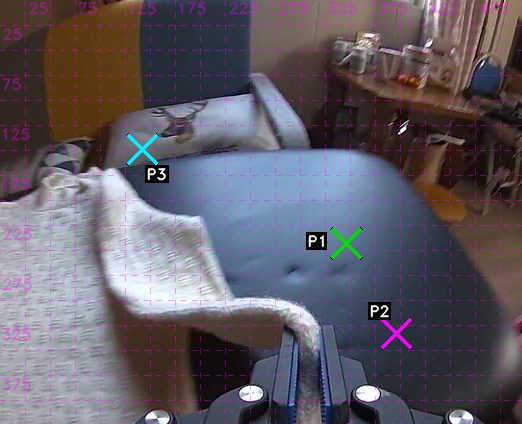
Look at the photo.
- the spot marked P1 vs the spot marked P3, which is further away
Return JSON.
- {"answer": "spot marked P3"}
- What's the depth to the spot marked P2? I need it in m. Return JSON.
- {"answer_m": 0.297}
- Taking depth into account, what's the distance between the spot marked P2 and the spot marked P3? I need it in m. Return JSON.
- {"answer_m": 0.781}
